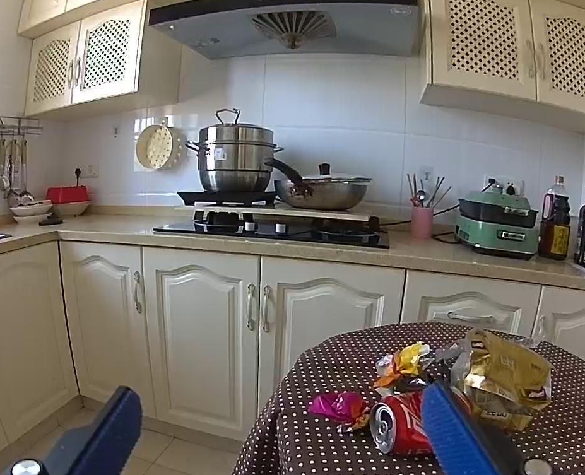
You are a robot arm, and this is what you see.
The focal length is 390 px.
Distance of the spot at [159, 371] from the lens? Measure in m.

1.26

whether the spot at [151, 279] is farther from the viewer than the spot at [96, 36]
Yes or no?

no

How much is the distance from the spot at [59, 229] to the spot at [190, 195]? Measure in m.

0.54

